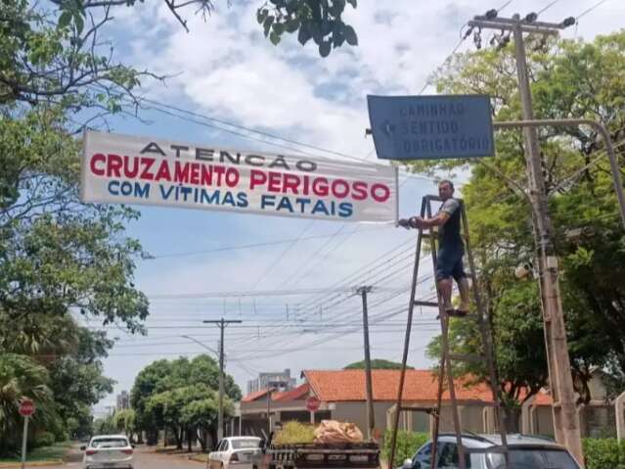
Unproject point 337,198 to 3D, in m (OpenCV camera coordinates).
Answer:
(0.34, -0.48, 11.60)

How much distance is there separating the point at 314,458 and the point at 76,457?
45.3 metres

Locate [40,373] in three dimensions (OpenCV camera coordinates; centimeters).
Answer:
(-1361, 695, 4362)

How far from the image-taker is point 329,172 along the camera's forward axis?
11.6m

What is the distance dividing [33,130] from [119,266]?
4852 millimetres

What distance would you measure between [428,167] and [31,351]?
26623 millimetres

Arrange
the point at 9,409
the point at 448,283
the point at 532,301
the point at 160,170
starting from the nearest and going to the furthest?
the point at 448,283 < the point at 160,170 < the point at 532,301 < the point at 9,409

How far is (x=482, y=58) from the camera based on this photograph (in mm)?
25891

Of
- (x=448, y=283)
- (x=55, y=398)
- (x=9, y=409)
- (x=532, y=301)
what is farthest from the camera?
(x=55, y=398)

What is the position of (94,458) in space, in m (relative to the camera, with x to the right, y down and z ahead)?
(-7.49, 7.69, 29.92)

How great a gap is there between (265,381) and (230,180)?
44.2 metres

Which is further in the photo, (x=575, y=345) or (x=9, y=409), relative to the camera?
(x=9, y=409)

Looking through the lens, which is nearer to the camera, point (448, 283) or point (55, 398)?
point (448, 283)

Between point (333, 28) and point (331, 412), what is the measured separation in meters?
46.0

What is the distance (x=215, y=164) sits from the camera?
438 inches

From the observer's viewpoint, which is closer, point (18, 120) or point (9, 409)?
point (18, 120)

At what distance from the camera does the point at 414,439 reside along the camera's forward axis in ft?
100

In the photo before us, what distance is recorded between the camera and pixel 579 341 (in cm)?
2836

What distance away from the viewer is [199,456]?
56.2 m

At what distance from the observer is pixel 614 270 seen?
2311 cm

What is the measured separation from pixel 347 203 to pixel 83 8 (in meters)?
6.54

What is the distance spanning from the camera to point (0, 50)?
23.9ft

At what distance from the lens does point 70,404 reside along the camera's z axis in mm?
62531
